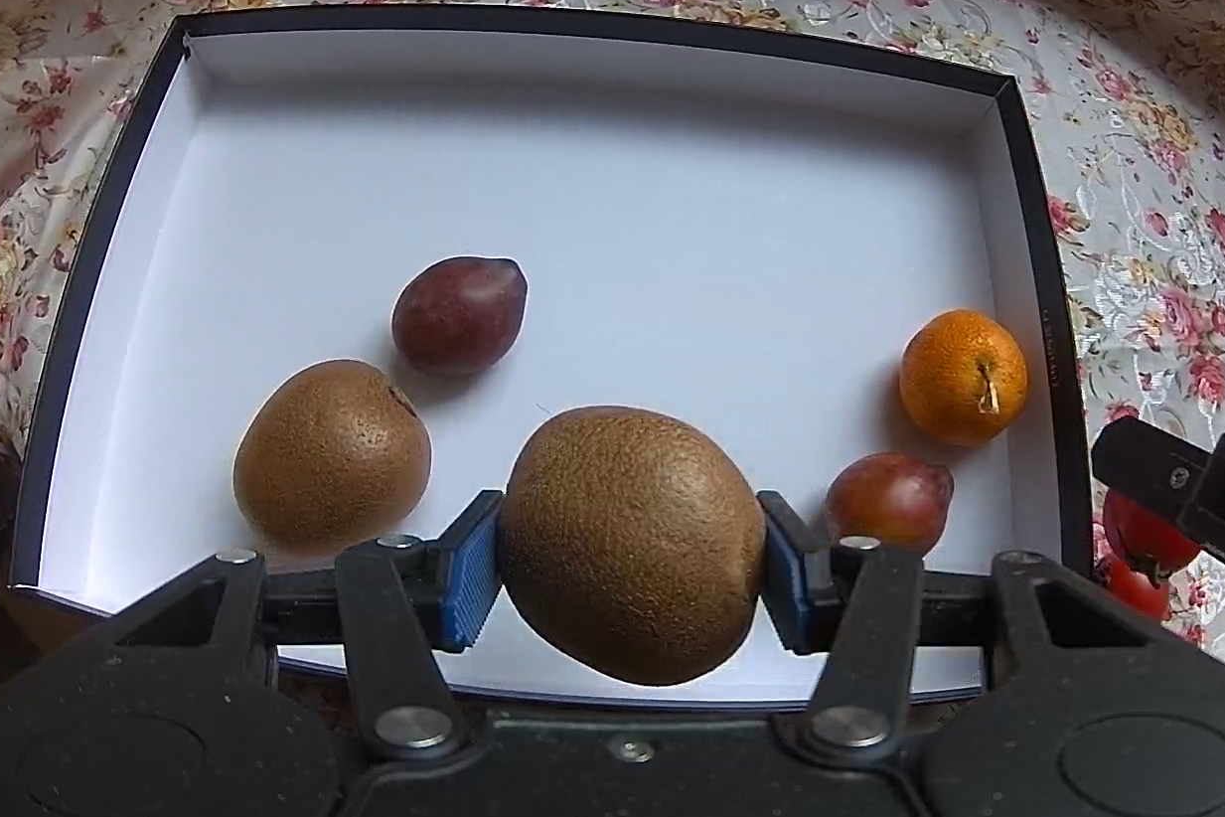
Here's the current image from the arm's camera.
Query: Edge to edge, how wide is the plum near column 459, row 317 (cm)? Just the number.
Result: 3.8
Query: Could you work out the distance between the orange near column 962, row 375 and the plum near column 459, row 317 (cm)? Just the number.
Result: 14.9
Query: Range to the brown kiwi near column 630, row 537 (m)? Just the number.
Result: 0.113
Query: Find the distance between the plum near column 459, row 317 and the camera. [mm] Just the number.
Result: 208
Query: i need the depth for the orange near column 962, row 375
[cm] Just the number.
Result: 20.8
